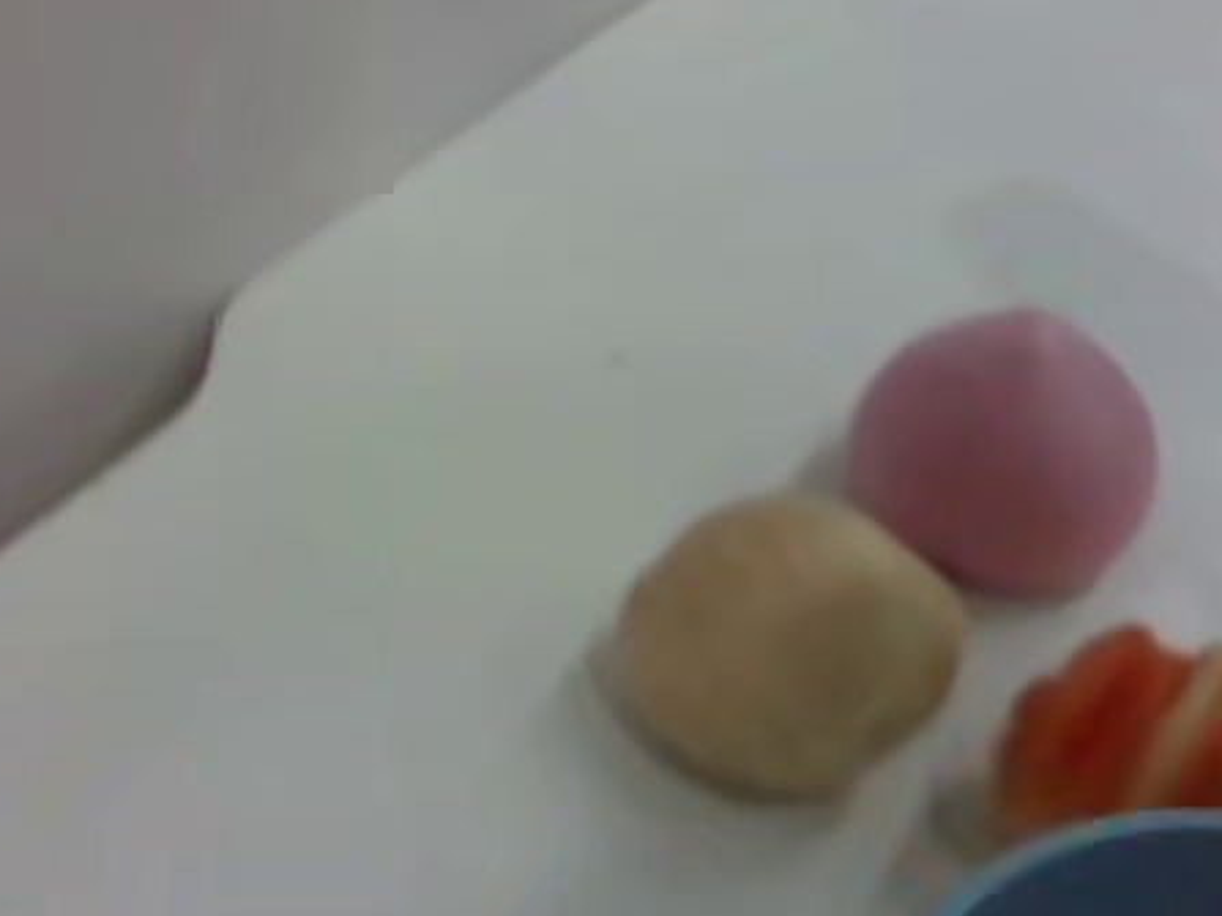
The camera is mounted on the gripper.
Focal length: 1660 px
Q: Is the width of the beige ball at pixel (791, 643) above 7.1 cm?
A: No.
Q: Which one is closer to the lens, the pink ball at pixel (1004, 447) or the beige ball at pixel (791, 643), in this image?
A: The beige ball, I think.
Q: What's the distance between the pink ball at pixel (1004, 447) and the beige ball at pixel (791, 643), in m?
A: That's roughly 0.080 m.
